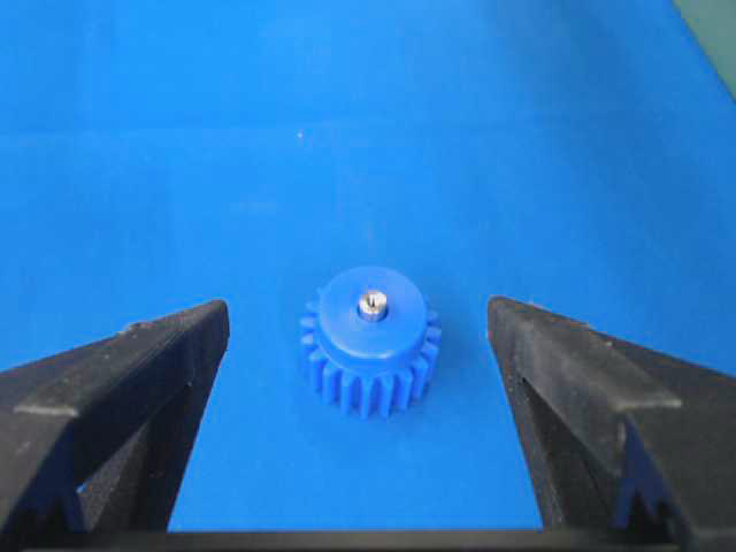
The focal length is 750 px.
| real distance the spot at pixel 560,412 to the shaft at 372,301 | 21.9 cm. |
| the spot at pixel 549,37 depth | 52.3 cm. |
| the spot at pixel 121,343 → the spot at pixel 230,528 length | 21.8 cm. |
